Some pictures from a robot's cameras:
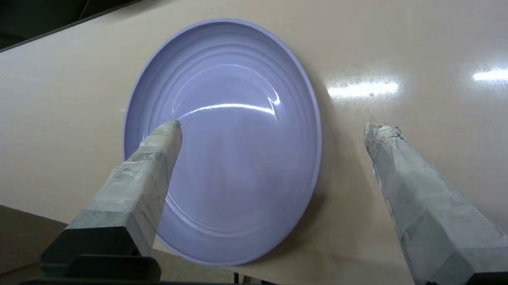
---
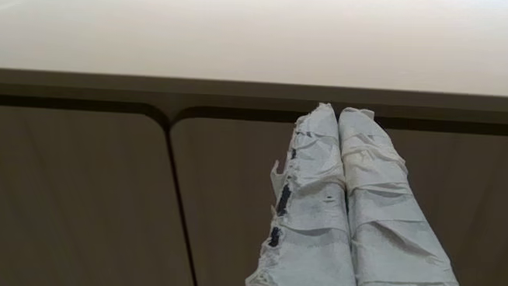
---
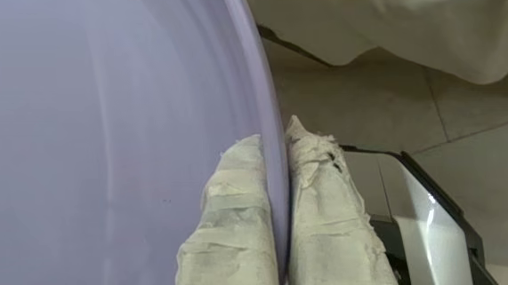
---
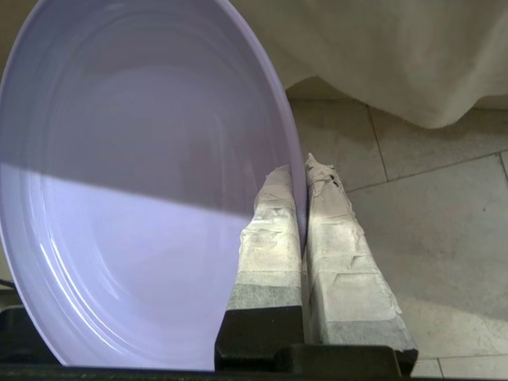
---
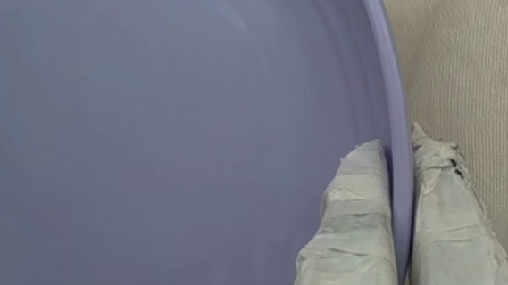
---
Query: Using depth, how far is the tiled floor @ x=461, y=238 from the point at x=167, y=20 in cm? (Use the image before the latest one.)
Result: roughly 60.6 cm
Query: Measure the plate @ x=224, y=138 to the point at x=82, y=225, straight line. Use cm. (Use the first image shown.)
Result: roughly 16.3 cm
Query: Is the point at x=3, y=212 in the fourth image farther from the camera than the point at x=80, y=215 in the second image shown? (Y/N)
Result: N
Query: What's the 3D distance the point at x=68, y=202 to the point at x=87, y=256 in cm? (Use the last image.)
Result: roughly 1.8 cm
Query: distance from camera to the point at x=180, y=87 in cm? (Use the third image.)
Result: roughly 15.2 cm
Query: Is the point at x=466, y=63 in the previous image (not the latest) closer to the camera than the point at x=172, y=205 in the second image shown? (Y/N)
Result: Y
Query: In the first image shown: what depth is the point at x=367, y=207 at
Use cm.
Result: roughly 17.7 cm
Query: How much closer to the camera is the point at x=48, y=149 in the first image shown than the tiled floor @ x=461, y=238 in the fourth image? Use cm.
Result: 20.7 cm
